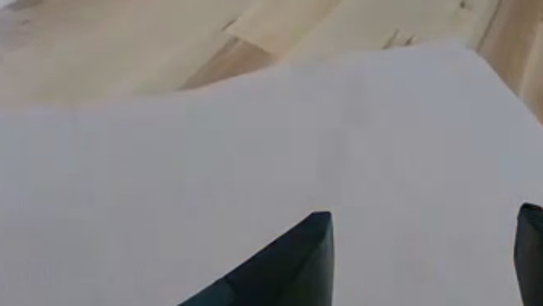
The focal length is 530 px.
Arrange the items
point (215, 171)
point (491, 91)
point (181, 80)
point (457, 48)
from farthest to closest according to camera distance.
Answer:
point (457, 48) → point (491, 91) → point (181, 80) → point (215, 171)

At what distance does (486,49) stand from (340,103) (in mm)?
132

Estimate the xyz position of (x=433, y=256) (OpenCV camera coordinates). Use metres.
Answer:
(0.068, 0.044, 0.214)

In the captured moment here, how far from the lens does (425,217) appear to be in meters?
0.229

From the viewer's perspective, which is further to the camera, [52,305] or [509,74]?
[509,74]

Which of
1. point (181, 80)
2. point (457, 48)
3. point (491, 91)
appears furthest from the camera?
point (457, 48)

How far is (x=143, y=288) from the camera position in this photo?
0.195 m

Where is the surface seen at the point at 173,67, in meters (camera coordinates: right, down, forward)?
(-0.049, -0.044, 0.283)

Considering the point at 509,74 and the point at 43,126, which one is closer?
the point at 43,126

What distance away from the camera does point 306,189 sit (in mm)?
233

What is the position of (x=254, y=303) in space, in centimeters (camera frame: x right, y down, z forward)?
(-0.2, 1.9, 6.9)

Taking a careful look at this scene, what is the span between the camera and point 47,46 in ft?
0.928

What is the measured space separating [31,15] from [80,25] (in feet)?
0.079

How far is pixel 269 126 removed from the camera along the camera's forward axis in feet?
0.848

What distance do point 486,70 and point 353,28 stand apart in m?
0.090

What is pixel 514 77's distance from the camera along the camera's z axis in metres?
0.318

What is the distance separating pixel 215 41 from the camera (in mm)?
304

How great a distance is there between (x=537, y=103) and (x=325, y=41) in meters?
0.137

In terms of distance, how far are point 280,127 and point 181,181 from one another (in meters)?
0.056

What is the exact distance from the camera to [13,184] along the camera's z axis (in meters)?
0.221

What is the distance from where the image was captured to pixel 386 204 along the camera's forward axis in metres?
0.232

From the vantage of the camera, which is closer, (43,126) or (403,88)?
(43,126)

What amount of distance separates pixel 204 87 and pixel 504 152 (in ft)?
0.527
